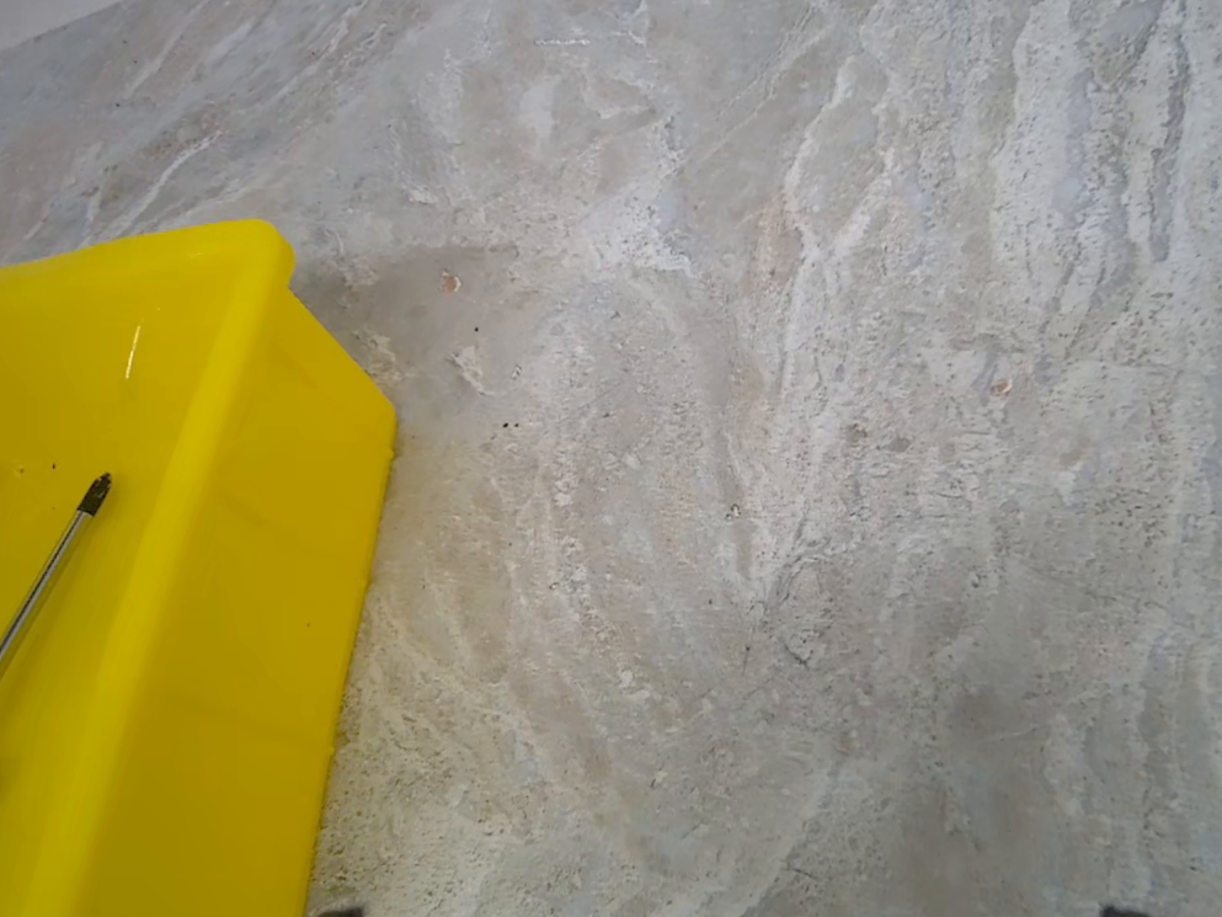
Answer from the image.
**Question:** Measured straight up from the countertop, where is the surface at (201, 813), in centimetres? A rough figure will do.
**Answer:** 5 cm

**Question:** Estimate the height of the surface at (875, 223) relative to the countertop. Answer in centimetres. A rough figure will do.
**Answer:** 0 cm

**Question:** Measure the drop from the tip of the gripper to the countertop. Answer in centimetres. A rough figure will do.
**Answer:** 10 cm

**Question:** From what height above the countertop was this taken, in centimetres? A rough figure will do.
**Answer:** 21 cm

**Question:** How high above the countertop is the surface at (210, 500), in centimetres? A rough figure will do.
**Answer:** 7 cm

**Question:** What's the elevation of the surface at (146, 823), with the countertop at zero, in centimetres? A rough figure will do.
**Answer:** 6 cm

